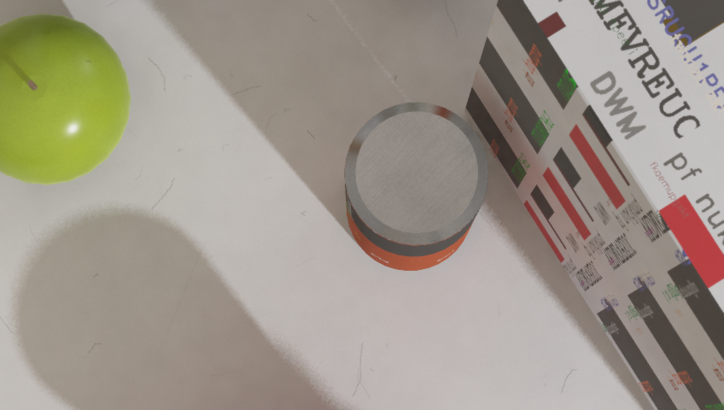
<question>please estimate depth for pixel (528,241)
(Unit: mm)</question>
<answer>1023 mm</answer>
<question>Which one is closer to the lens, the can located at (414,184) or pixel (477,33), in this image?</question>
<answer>the can located at (414,184)</answer>
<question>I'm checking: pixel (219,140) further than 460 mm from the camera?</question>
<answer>yes</answer>
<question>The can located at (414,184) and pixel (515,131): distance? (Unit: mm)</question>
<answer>51 mm</answer>
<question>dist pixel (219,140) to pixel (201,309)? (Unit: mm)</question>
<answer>72 mm</answer>
